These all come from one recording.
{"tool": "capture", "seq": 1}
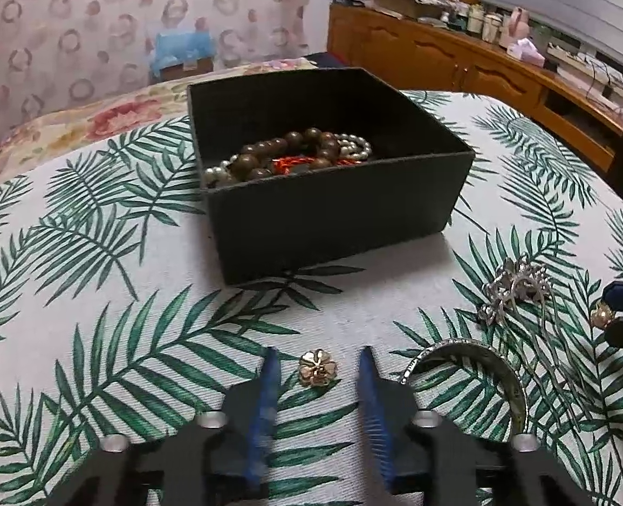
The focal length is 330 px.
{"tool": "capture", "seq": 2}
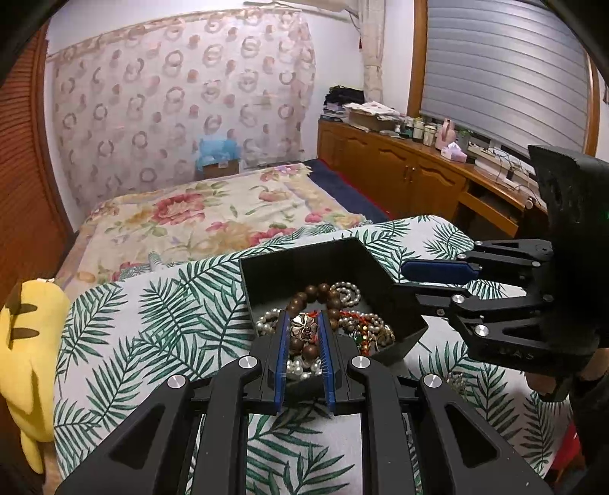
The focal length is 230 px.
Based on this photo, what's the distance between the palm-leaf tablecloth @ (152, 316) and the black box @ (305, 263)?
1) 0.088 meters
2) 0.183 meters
2) 0.183 meters
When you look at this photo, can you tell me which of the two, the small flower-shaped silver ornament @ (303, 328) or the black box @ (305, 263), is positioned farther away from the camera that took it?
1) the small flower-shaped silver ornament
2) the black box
2) the black box
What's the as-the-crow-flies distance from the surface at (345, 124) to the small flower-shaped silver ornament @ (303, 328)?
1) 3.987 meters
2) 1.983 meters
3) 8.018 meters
2) 1.983 meters
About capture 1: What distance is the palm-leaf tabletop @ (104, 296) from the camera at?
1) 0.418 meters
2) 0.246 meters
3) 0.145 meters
3) 0.145 meters
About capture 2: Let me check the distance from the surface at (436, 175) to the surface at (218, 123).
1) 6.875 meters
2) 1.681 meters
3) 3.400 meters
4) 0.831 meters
2) 1.681 meters
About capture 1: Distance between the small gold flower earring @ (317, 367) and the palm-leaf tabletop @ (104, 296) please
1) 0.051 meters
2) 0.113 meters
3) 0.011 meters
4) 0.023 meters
2) 0.113 meters
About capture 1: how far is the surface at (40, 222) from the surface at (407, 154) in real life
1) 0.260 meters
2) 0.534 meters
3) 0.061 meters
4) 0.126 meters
1) 0.260 meters
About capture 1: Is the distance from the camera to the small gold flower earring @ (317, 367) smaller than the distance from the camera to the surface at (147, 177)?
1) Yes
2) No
1) Yes
